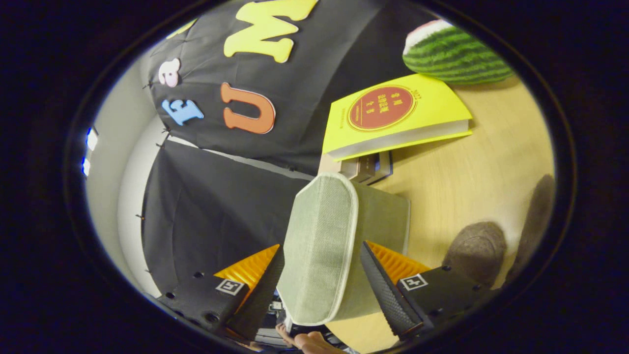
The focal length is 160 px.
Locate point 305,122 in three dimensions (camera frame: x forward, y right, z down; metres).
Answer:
(0.648, -0.057, -0.278)

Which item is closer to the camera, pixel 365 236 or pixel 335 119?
pixel 365 236

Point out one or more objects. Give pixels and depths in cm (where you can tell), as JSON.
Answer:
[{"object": "plush watermelon slice", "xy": [454, 51]}, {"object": "lid", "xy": [319, 246], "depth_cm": 16.8}, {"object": "desk", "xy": [467, 177]}, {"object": "storage box", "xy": [339, 246], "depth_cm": 16.6}, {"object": "thick yellow book", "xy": [398, 115], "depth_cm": 21.4}]

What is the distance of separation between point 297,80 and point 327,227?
0.544 metres

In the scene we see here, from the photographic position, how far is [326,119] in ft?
1.989

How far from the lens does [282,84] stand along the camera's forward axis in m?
0.471

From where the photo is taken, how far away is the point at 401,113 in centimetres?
21.1

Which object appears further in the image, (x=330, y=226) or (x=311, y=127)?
(x=311, y=127)

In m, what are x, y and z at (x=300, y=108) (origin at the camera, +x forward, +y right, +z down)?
(0.578, -0.075, -0.321)

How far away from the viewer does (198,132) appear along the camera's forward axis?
2.880 ft

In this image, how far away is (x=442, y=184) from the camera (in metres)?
0.197

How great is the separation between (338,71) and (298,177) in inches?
32.52

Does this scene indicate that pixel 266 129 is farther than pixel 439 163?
Yes

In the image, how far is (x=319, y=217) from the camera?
0.184m

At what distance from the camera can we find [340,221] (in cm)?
18.0

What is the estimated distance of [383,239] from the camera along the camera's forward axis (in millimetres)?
195

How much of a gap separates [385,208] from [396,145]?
4.70 inches

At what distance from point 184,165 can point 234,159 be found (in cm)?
46.6
